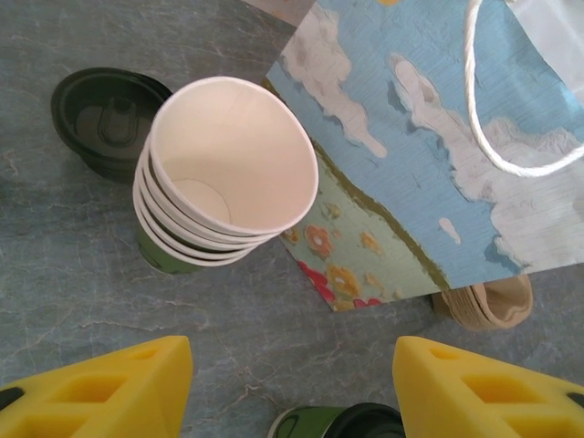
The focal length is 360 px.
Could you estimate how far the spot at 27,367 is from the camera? 24.9 centimeters
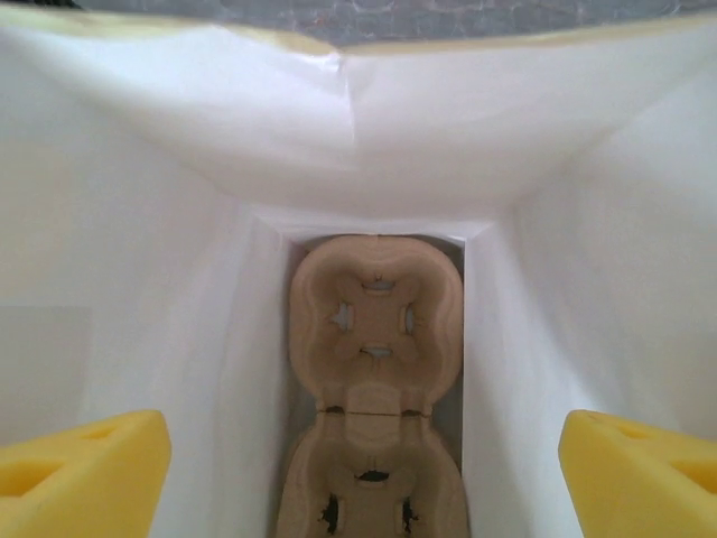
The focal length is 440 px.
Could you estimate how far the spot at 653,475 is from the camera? 6.5 centimeters
